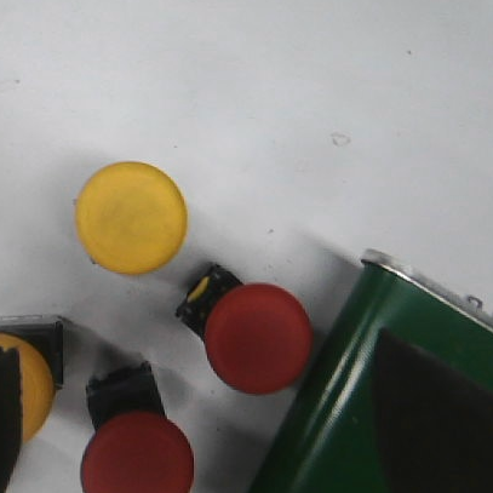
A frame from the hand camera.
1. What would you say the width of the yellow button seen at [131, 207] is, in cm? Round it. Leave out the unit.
4
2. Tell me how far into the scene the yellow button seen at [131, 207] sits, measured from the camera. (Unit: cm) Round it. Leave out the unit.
20
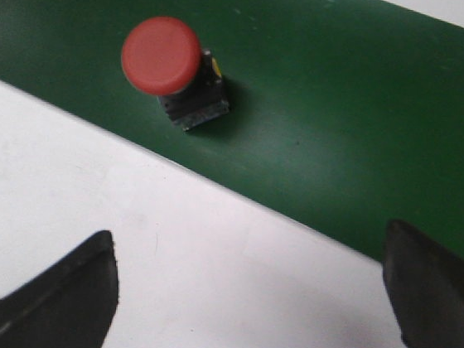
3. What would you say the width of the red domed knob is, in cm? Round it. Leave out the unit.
4
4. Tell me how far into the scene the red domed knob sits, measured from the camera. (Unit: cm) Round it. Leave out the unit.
19
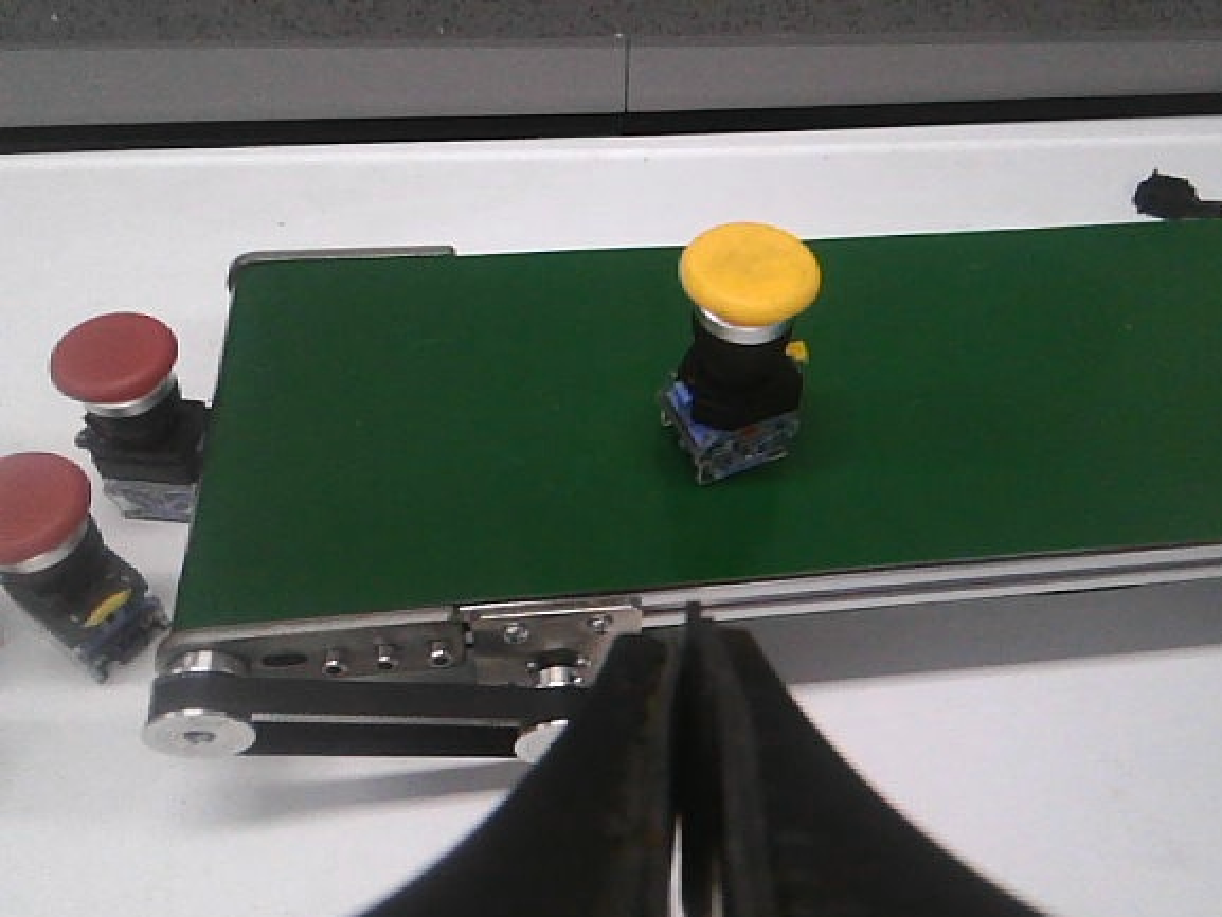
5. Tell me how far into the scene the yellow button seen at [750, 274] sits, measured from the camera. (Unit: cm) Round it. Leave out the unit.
27
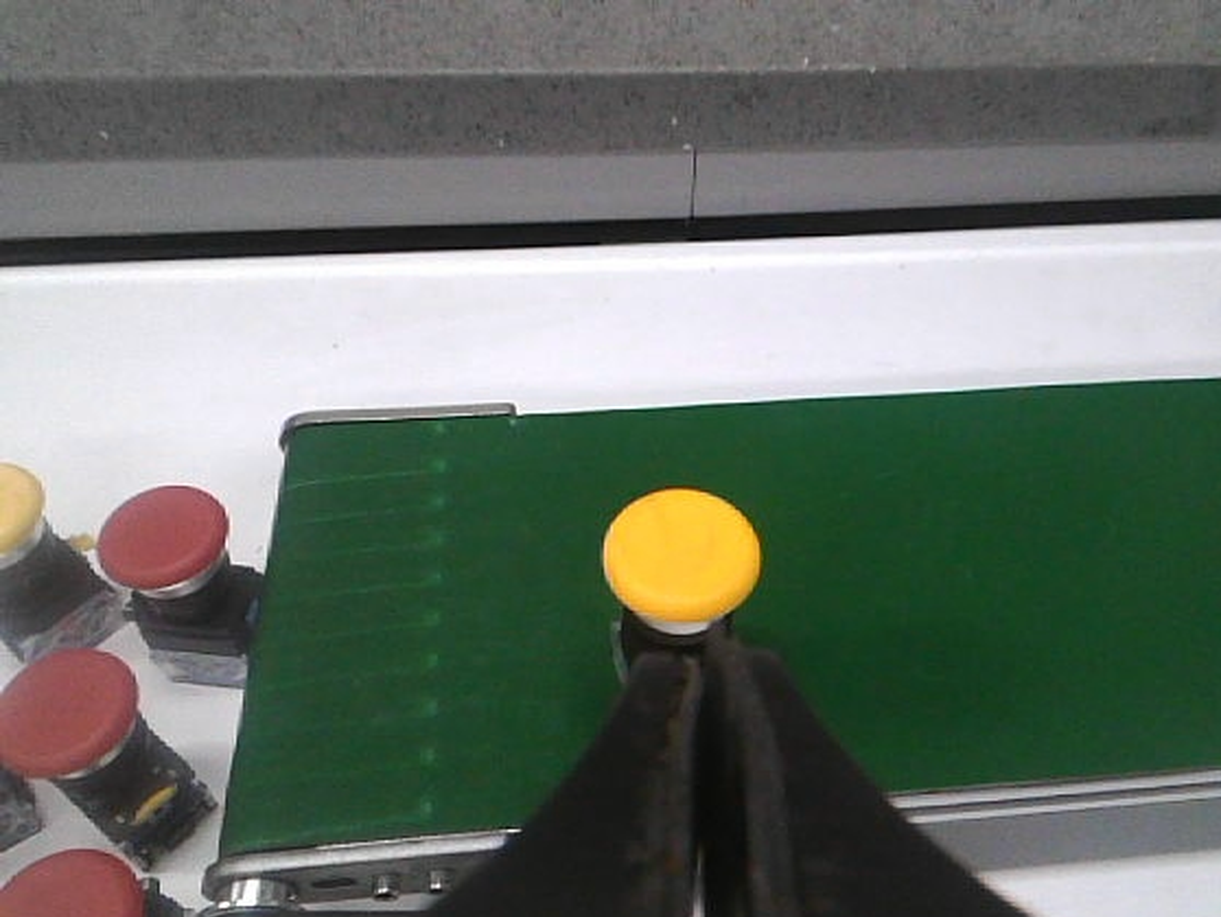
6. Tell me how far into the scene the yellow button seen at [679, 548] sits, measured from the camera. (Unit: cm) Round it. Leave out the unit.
26
